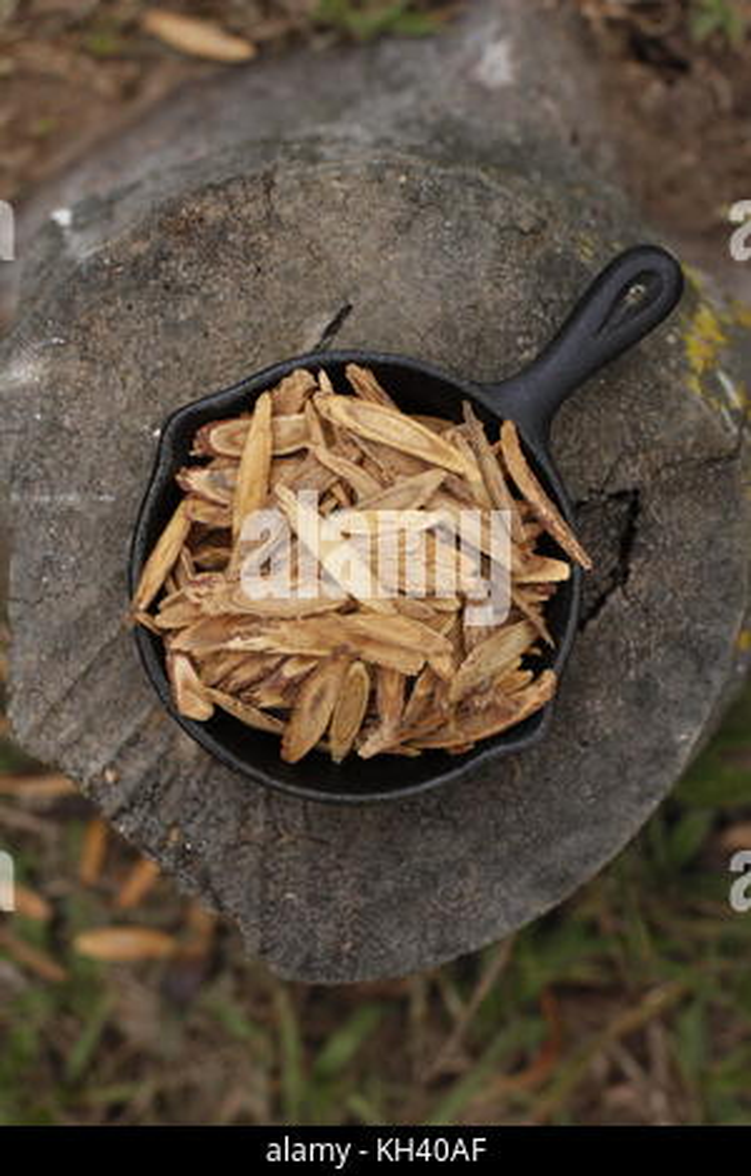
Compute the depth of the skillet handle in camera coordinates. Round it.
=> 0.59 m
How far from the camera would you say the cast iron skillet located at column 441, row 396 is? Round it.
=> 0.60 m
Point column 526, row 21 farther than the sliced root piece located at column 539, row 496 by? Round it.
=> 0.18 m
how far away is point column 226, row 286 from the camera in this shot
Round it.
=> 0.62 m
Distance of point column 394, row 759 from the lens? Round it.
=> 0.61 m
